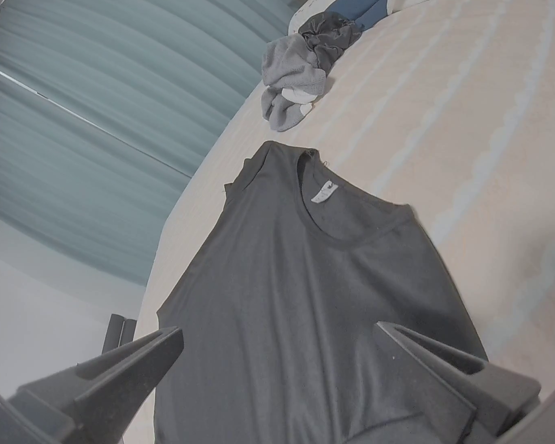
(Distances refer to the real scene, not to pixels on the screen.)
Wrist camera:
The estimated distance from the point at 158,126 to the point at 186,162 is 0.37 metres.
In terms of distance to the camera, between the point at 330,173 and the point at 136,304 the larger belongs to the point at 136,304.
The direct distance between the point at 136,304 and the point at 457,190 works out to 2.90 metres.
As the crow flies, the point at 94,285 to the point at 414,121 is 2.85 metres.
